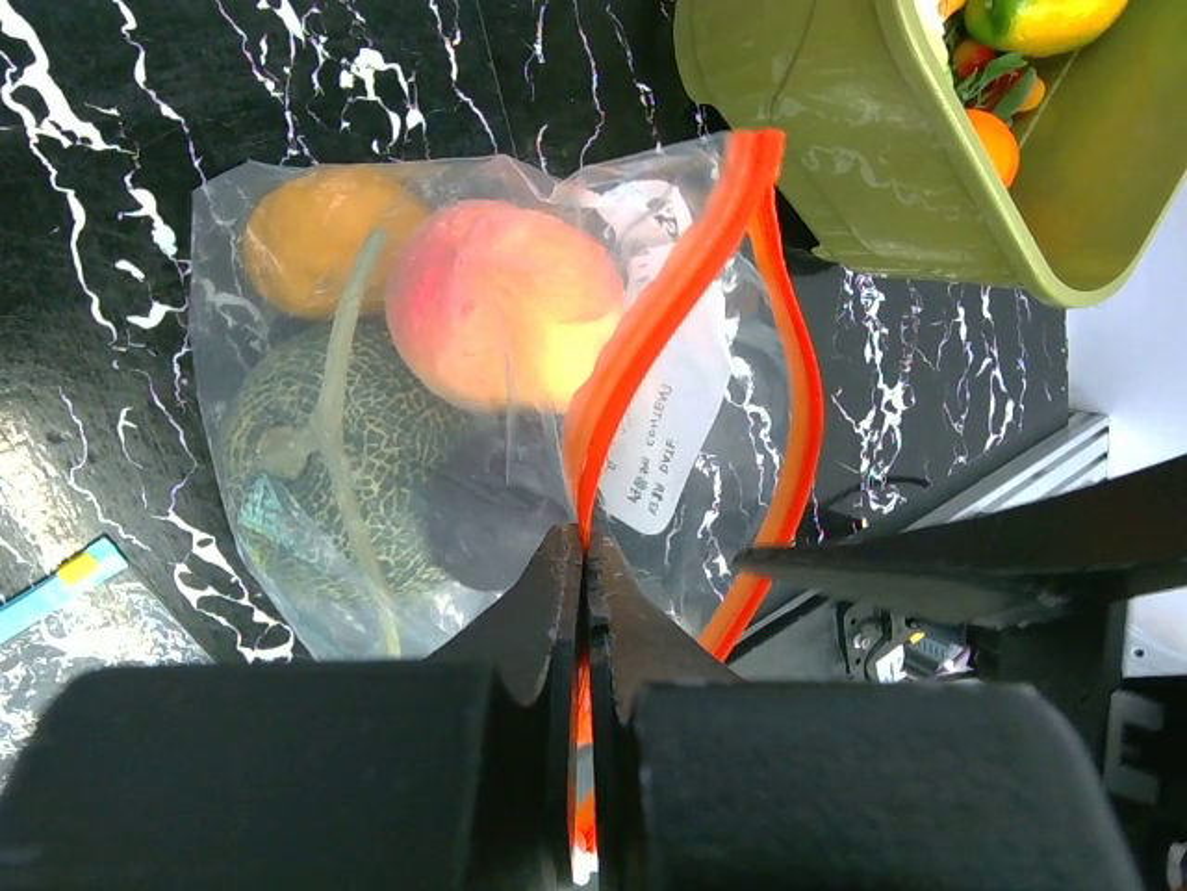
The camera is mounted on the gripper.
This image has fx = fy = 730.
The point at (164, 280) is 0.000 meters above the table.
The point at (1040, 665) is 0.291 meters above the table.
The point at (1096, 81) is 0.082 meters above the table.
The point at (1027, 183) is 0.078 meters above the table.
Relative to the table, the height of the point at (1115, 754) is 0.315 meters.
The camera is 0.375 meters above the table.
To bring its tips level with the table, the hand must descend 0.252 meters.
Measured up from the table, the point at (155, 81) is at 0.000 meters.
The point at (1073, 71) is 0.064 meters above the table.
